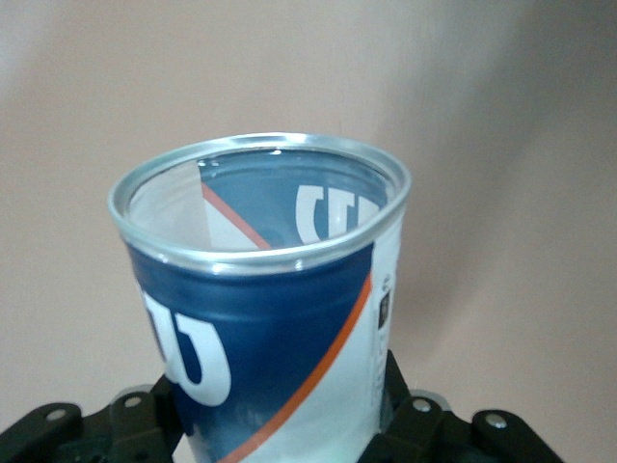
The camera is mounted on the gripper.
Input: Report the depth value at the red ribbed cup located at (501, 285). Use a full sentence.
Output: The camera can't see the red ribbed cup from here.
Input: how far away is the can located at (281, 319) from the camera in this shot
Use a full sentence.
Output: The z-distance from the camera to the can located at (281, 319) is 8 cm.
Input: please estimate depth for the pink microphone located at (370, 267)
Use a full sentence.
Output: I can't tell, because I don't see any pink microphone.
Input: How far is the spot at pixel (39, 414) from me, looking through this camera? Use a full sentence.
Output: The distance between the lens and the spot at pixel (39, 414) is 10 cm.
